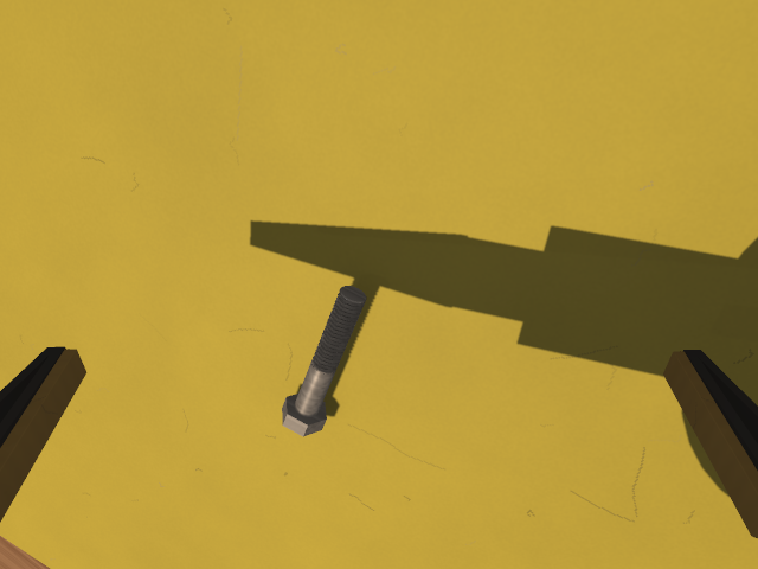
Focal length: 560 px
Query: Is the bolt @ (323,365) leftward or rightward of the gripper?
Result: Left, no doubt.
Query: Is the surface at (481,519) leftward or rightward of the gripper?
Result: Right, no doubt.
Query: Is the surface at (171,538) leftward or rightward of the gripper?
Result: Left, no doubt.
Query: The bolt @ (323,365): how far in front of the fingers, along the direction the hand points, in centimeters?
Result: Around 2.0 cm to go.
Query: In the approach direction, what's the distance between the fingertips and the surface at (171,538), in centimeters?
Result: 2.6 cm in the pointing direction.
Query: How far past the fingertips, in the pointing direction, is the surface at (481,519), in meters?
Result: 0.006 m ahead.
